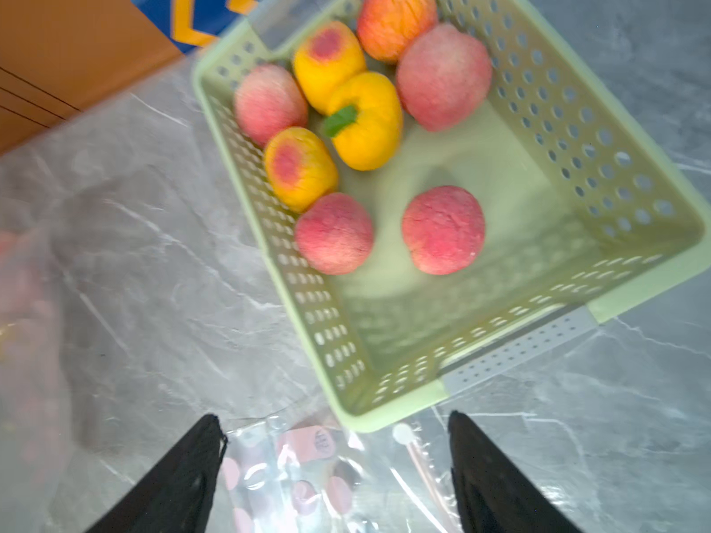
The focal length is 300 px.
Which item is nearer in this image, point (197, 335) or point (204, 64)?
point (204, 64)

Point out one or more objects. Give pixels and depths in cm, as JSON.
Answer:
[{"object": "basket", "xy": [665, 259], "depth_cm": 15.3}, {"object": "peach", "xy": [442, 228], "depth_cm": 20.1}]

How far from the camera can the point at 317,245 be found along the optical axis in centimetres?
21.8

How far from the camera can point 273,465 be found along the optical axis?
0.908 ft

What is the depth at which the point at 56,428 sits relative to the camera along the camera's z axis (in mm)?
349

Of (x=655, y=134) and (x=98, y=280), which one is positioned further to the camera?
(x=98, y=280)

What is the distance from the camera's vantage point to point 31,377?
36.8cm

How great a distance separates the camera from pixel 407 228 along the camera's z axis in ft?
0.715

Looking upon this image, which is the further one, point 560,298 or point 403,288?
point 403,288

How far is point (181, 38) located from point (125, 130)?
5.16 inches

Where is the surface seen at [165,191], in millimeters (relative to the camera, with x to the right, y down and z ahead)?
(-227, -84, 338)

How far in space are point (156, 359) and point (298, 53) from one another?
325 millimetres

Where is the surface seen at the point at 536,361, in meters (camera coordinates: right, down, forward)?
(0.133, 0.066, 0.235)

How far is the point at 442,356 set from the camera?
0.206m

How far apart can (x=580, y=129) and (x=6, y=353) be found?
2.240 feet

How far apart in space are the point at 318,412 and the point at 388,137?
226 mm

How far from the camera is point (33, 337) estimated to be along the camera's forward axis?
37.4cm

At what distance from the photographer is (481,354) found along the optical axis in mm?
171
